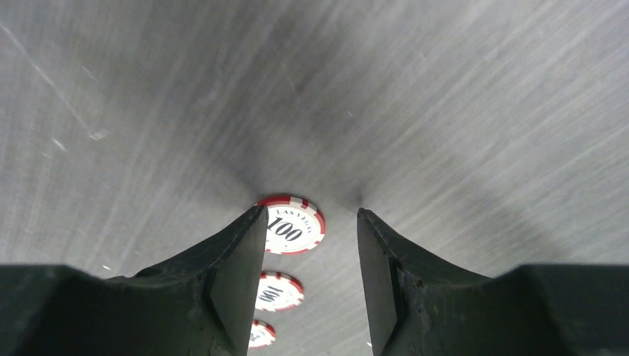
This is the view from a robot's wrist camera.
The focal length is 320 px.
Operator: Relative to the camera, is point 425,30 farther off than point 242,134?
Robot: No.
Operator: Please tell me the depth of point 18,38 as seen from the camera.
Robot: Approximately 10.5 centimetres.
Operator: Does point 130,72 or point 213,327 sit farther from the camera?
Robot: Point 130,72.
